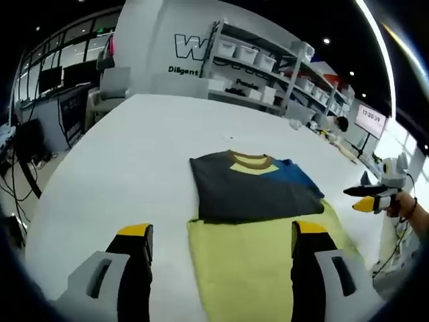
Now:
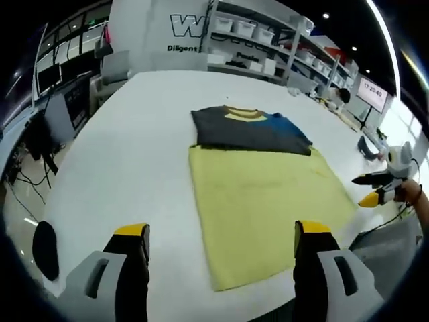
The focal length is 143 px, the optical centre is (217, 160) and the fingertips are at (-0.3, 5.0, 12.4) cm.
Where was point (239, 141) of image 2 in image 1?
[250, 212]
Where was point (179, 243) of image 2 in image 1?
out of view
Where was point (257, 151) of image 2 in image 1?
[270, 222]
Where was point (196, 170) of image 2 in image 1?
[199, 263]
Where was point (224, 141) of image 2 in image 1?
[232, 212]
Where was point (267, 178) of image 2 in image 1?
[280, 258]
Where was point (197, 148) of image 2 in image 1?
[199, 224]
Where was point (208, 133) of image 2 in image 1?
[212, 200]
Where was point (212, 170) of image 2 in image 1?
[219, 259]
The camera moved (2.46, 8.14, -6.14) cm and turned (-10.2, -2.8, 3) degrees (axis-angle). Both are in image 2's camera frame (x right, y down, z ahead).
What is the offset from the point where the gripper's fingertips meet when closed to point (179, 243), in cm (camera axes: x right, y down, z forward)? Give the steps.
Match in image 1: out of view, so can't triangulate
Depth by eye ≈ 14.7 cm
Right of the camera ≈ -4.6 cm
Down from the camera ≈ 10.0 cm
From the fingertips = (right, down, depth) - fingertips = (-4.6, 10.0, 14.7) - (-0.3, 5.0, 12.4) = (-4.3, 5.0, 2.3) cm
Between the fingers? no
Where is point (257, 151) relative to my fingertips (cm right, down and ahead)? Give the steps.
Match in image 1: (270, 222)
Lens distortion: too large to triangulate
Depth by eye ≈ 29.4 cm
Right of the camera ≈ 8.5 cm
Down from the camera ≈ -1.9 cm
From the fingertips = (right, down, depth) - fingertips = (8.5, -1.9, 29.4) - (-0.3, 5.0, 12.4) = (8.8, -6.9, 17.0) cm
Between the fingers? no
